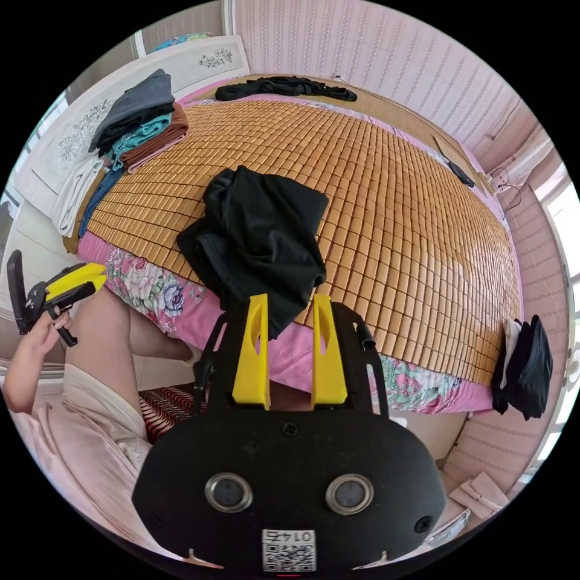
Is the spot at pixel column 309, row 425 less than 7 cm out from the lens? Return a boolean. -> True
